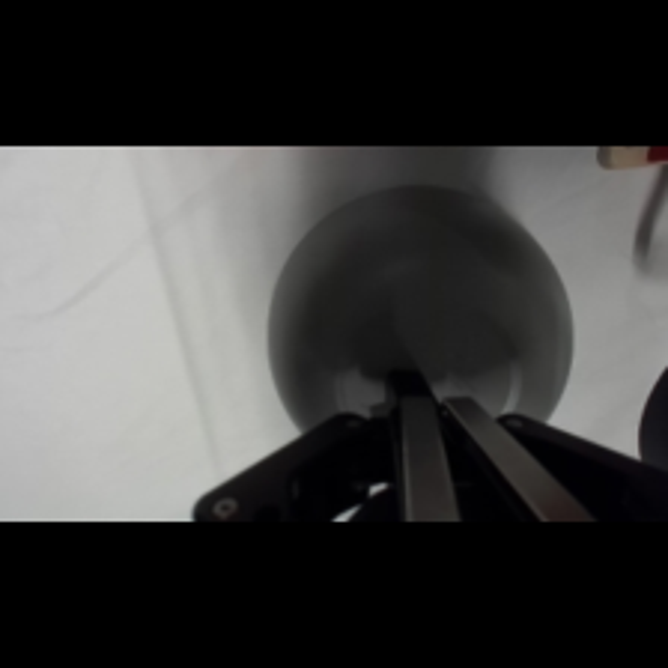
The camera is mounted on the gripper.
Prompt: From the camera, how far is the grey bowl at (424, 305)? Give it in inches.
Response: 6.0

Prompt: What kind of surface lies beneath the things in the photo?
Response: They are on a plain white surface with faint creases.

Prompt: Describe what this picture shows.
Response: A robot gripper reaches over a round, dark grey bowl, with parts of other objects visible at the right edge.

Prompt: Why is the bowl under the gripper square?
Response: It isn't square; its rim is round.

